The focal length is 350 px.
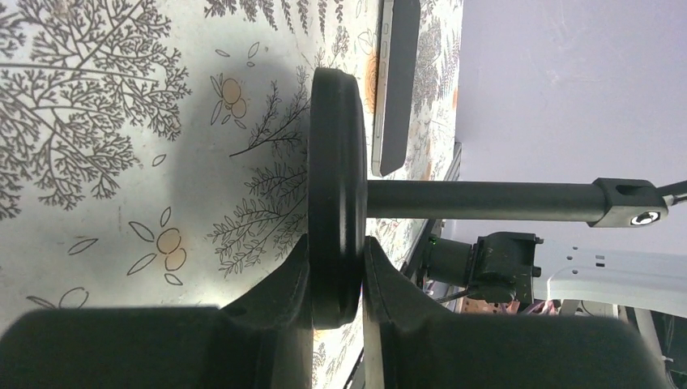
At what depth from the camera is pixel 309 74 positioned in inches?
7.20

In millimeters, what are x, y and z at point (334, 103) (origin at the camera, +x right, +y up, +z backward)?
(-4, 31, -114)

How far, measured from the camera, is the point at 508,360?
3.1 cm

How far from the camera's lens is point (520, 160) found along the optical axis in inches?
27.69

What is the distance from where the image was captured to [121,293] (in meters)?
0.107

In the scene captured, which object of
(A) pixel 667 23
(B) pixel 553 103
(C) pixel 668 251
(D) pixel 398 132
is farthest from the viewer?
(C) pixel 668 251

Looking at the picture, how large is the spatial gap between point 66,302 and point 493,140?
73.3 centimetres

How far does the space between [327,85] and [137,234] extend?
0.255 feet

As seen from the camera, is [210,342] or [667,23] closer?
[210,342]

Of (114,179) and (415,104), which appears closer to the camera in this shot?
(114,179)

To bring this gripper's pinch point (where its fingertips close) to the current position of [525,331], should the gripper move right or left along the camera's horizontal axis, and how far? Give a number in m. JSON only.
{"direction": "right", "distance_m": 0.019}

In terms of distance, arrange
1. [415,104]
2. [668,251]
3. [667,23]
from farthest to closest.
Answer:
[668,251], [667,23], [415,104]

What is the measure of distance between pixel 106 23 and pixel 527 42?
0.663m

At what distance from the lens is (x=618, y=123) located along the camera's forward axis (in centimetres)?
60.0

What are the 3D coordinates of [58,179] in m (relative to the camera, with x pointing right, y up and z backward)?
(-0.073, 0.005, -0.088)

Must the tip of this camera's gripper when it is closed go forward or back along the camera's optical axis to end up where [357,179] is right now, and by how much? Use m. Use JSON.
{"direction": "back", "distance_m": 0.036}

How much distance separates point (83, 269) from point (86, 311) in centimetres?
7.8

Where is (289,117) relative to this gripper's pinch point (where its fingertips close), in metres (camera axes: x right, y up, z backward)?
(-0.026, 0.059, -0.024)

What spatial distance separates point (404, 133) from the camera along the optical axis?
1.074 feet

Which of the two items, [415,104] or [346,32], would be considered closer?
[346,32]

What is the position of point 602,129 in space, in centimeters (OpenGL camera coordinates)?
(45.8, 12.3, -61.4)

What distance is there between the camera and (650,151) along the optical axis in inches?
23.68

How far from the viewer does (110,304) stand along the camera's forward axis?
105 millimetres

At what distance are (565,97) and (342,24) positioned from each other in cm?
56.9

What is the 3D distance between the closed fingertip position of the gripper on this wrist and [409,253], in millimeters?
320

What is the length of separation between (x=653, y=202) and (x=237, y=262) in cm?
19.3

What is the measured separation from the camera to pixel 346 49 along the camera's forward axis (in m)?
0.216
